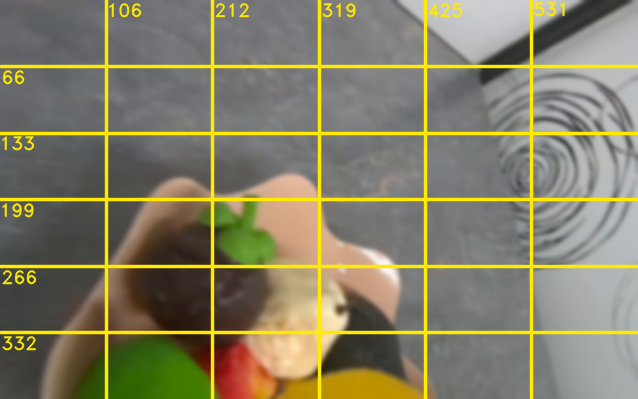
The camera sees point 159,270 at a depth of 23.3 cm.
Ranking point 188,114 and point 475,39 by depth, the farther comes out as point 475,39.
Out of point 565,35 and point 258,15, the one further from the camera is point 565,35.
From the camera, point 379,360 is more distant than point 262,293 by 5.2 cm.
